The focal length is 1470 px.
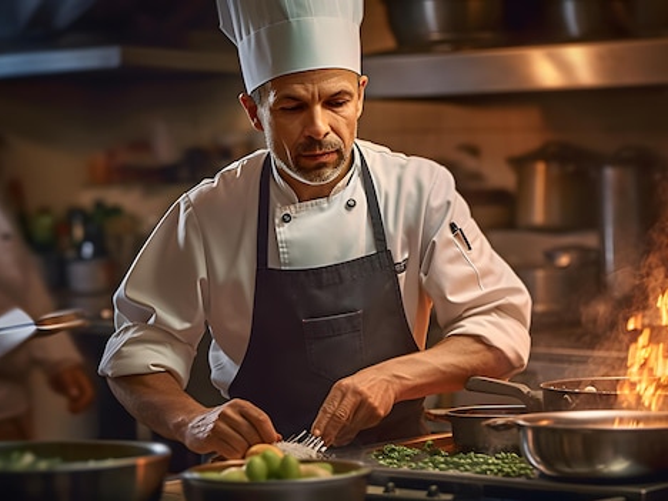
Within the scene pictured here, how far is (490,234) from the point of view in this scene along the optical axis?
4.70 m

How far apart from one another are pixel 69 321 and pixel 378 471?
1226 millimetres

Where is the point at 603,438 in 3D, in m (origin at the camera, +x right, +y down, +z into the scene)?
(0.37, 0.26, 2.05)

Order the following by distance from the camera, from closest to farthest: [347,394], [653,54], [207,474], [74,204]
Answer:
[207,474]
[347,394]
[653,54]
[74,204]

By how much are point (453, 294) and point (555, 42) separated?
159 centimetres

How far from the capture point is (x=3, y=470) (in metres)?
1.76

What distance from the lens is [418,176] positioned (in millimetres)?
2880

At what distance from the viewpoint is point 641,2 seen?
410 cm

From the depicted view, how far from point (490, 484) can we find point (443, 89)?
228 cm

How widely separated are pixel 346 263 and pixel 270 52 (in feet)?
1.38

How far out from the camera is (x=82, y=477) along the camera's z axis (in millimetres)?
1751

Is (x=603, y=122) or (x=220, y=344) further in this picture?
(x=603, y=122)

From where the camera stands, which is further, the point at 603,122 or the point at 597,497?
the point at 603,122

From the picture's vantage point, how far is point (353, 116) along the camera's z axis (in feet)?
8.91

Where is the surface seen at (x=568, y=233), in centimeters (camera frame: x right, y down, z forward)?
(73, -5, 456)

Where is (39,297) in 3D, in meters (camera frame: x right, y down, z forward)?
(-0.88, 0.14, 4.40)

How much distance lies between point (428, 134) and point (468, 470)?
2832mm

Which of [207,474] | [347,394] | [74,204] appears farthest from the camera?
[74,204]

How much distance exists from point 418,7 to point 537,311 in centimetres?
97

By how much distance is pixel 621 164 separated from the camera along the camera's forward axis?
4.33 meters

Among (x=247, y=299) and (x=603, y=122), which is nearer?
(x=247, y=299)

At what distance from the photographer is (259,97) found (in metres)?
2.81

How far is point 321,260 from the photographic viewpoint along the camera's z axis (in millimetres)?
2795
